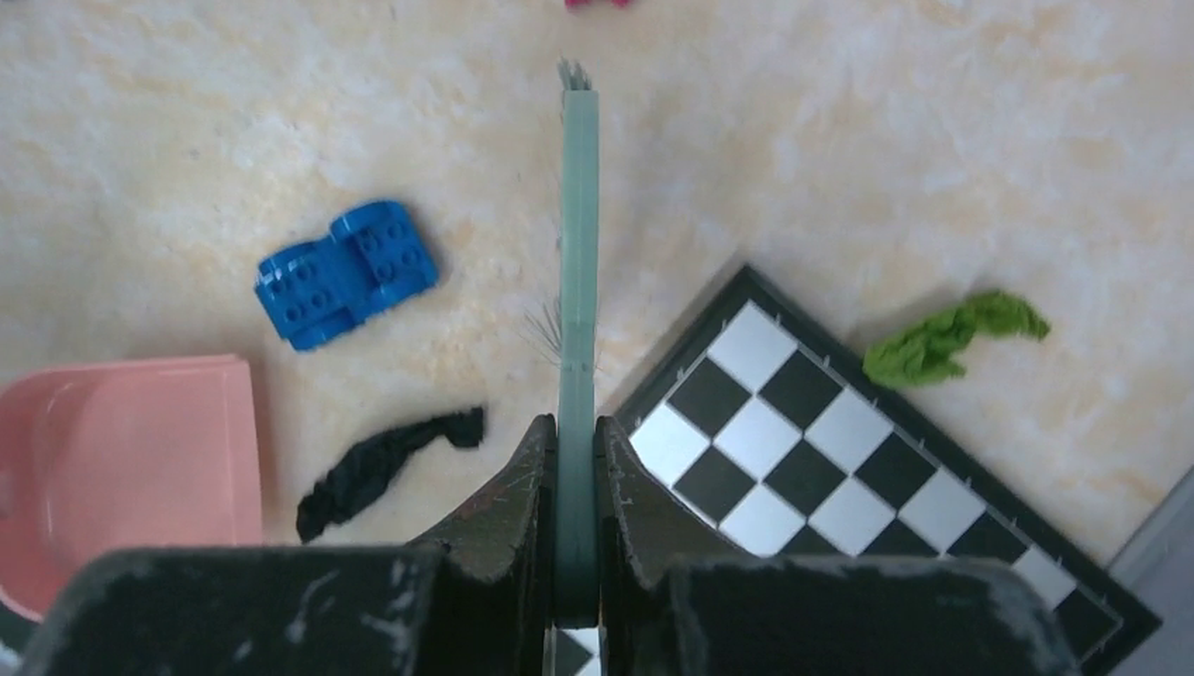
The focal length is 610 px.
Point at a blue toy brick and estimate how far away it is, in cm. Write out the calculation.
Position in the image: (334, 280)
Endpoints: (268, 313), (417, 235)
Span in the image = √((417 - 268)² + (313 - 235)²) = 168 px
Real span ≈ 9.0 cm
Distance = focal length · real span / span in the image = 610 · 9.0 / 168 = 32.7 cm
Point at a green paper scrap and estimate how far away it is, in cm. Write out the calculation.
Position in the image: (910, 359)
Endpoints: (871, 380), (1031, 307)
Span in the image = √((1031 - 871)² + (380 - 307)²) = 176 px
Real span ≈ 8.7 cm
Distance = focal length · real span / span in the image = 610 · 8.7 / 176 = 30.2 cm
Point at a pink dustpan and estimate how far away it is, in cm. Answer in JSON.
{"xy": [130, 472], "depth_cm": 36.4}
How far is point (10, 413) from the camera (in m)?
0.324
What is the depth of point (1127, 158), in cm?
32.6
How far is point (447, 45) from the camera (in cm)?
33.6
